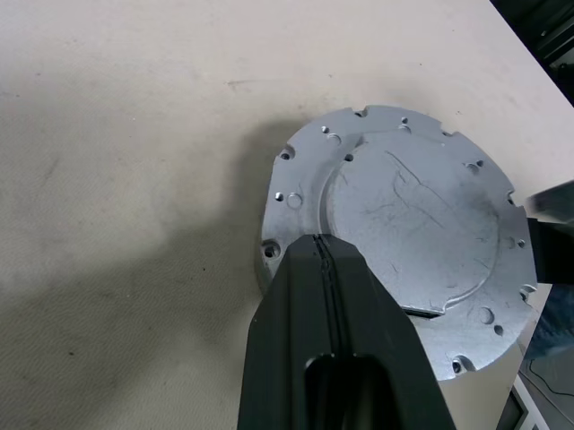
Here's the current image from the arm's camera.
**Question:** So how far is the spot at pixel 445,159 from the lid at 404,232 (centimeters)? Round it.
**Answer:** 4 centimetres

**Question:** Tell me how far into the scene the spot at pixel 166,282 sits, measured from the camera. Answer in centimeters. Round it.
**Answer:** 11 centimetres

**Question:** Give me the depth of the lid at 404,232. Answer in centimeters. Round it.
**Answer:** 11 centimetres

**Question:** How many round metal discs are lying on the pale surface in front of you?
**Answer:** There is one round metal disc.

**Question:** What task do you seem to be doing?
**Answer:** Handling a round metal part

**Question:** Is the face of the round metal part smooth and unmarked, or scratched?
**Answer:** Scratched

